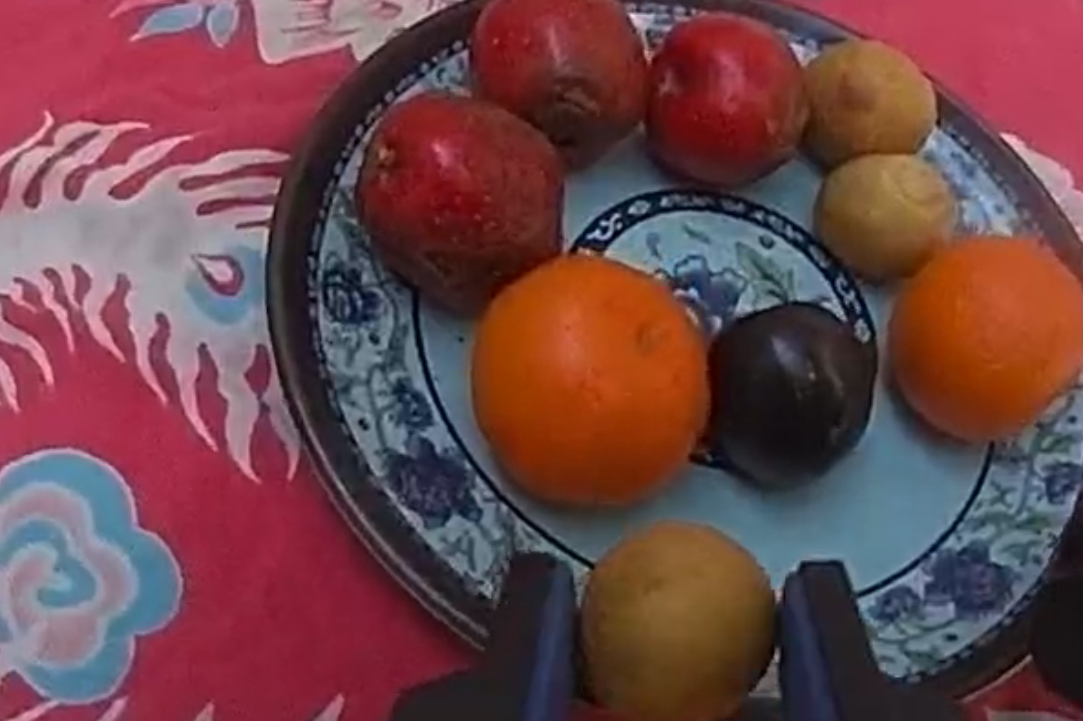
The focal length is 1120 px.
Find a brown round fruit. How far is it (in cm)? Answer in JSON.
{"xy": [879, 214], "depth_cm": 19.1}
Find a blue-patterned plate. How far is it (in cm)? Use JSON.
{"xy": [950, 535], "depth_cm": 17.6}
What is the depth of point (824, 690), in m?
0.095
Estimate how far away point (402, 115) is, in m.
0.157
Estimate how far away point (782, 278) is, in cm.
19.8
